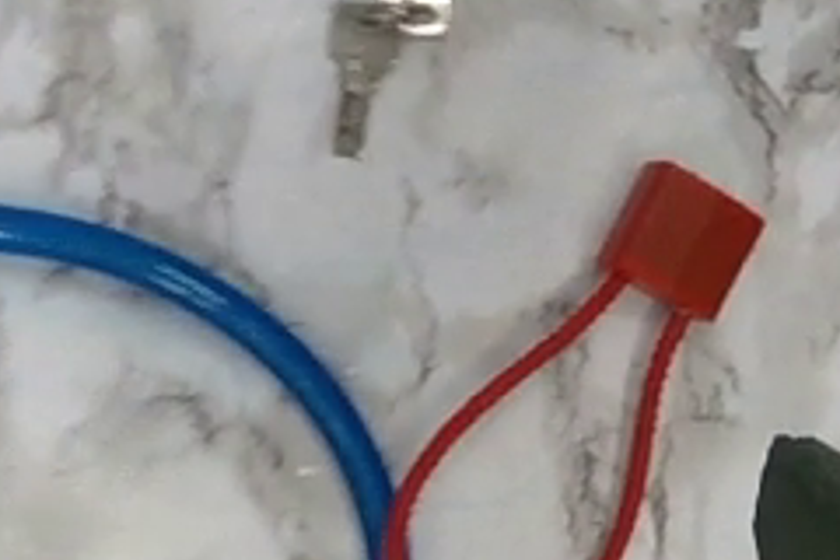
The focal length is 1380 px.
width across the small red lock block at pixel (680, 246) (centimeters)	3.3
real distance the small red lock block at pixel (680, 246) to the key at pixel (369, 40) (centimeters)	9.7
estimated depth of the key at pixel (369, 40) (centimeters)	35.8
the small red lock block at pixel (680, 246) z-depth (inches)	13.8
